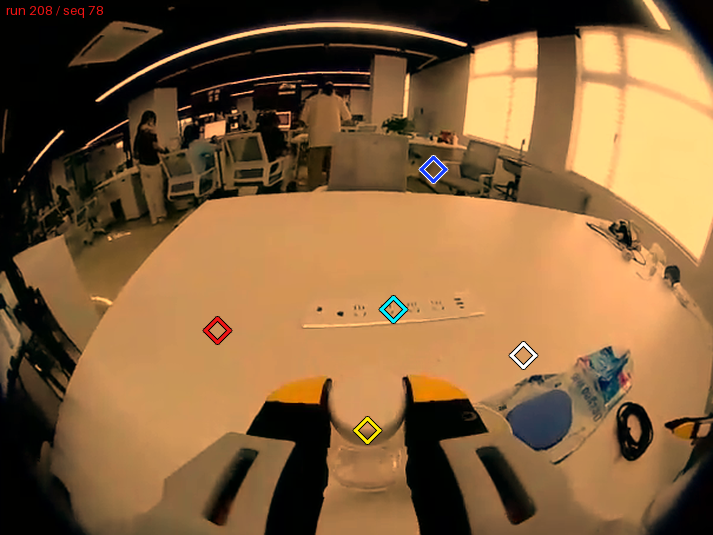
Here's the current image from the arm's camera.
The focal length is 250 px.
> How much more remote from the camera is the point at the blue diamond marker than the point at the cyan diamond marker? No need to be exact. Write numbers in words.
two thousand nine hundred eighty-eight millimetres
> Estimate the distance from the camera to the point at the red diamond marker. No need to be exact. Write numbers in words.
three hundred twenty-four millimetres
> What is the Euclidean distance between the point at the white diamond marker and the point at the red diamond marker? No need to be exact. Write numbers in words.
four hundred fifty-seven millimetres
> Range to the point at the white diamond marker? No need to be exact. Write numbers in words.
two hundred eighty-nine millimetres
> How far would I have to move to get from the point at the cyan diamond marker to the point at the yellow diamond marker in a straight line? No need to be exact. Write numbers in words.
two hundred ninety-eight millimetres
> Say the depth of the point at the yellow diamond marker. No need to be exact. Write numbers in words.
eighty-three millimetres
